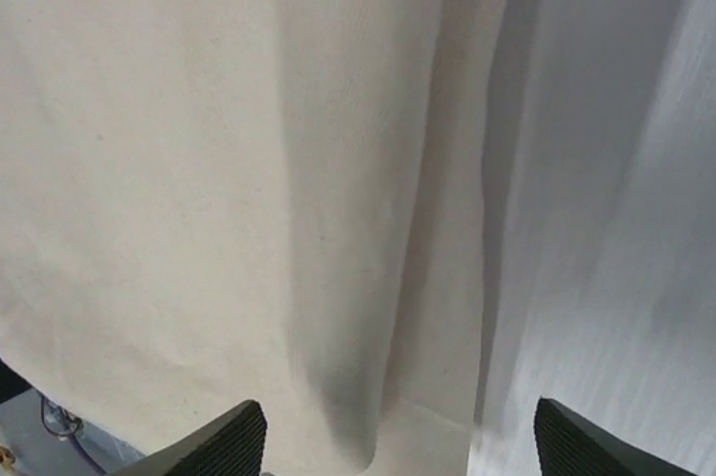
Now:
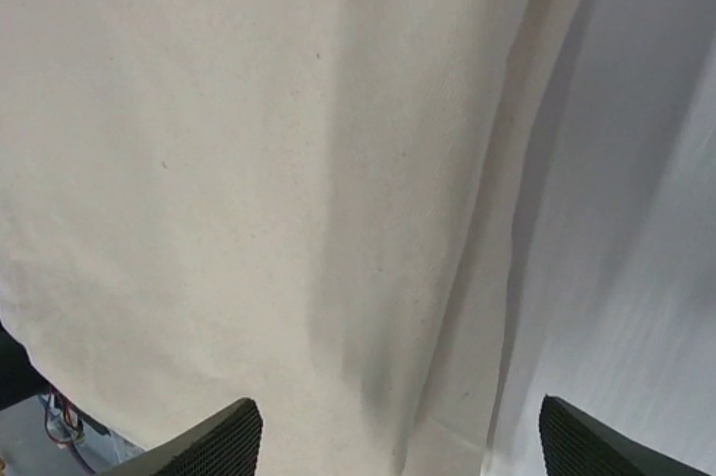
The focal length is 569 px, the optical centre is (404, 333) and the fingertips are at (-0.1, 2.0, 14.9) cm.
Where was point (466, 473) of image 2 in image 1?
[453, 454]
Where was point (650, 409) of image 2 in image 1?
[645, 382]
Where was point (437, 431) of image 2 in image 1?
[415, 412]
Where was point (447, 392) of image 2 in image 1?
[422, 370]
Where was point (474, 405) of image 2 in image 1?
[454, 382]
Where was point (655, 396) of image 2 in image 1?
[648, 370]
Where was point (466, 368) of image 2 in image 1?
[447, 343]
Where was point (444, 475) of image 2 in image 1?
[428, 457]
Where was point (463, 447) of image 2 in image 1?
[447, 427]
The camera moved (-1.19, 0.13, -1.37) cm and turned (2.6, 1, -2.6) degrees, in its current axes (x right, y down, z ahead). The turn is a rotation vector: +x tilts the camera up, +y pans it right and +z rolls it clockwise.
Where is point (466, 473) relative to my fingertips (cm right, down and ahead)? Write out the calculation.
Match in image 1: (453, 454)
Lens distortion: small
With the camera's turn undone = (453, 454) rotated by (-2.6, -1, 2.6) degrees = (437, 483)
Shift in x = 437 - 466 = -29 px
Pixels from centre = 437 - 404 = 33 px
Depth = (focal length * move right - pixels from centre * move ahead) / shift = (569 * (-1.19) - 33 * (-1.37)) / (-29) = (-677.11 - (-45.21)) / (-29) = -631.9 / (-29) = 21.8 cm
Right of the camera = (x - centre x) * depth / focal length = (466 - 404) * 21.8 / 569 = 2.4 cm
Down from the camera = (y - centre y) * depth / focal length = (473 - 333) * 21.8 / 569 = 5.4 cm
Offset = (right, down, depth) - fingertips = (2.4, 5.4, 21.8) - (-0.1, 2.0, 14.9) = (2.5, 3.4, 6.9) cm
If I closed now, would that point be between the fingertips? no
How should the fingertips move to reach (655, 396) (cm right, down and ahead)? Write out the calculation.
Match in image 1: (648, 370)
Lens distortion: small
With the camera's turn undone = (648, 370) rotated by (-2.6, -1, 2.6) degrees = (635, 406)
Shift in x = 635 - 655 = -20 px
Pixels from centre = 635 - 404 = 231 px
Depth = (focal length * move right - pixels from centre * move ahead) / shift = (569 * (-1.19) - 231 * (-1.37)) / (-20) = (-677.11 - (-316.47)) / (-20) = -360.64 / (-20) = 18.0 cm
Right of the camera = (x - centre x) * depth / focal length = (655 - 404) * 18.0 / 569 = 7.9 cm
Down from the camera = (y - centre y) * depth / focal length = (396 - 333) * 18.0 / 569 = 2.0 cm
Offset = (right, down, depth) - fingertips = (7.9, 2.0, 18.0) - (-0.1, 2.0, 14.9) = (8.0, 0.0, 3.1) cm
If I closed now, would that point be between the fingertips? no
